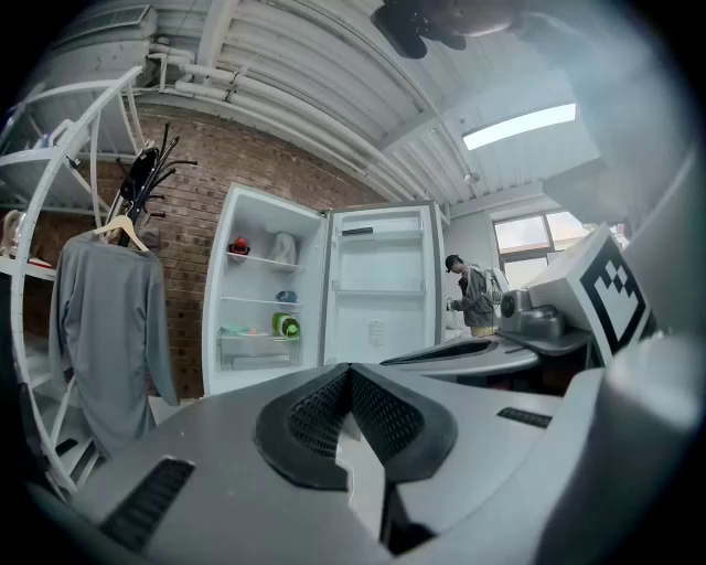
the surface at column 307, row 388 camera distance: 0.07 m.
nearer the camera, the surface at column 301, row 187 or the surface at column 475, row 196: The surface at column 301, row 187.
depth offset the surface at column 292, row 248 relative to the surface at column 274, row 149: -0.32 m.
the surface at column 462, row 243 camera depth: 2.94 m.
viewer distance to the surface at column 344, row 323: 0.67 m.
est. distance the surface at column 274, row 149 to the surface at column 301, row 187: 0.48 m.
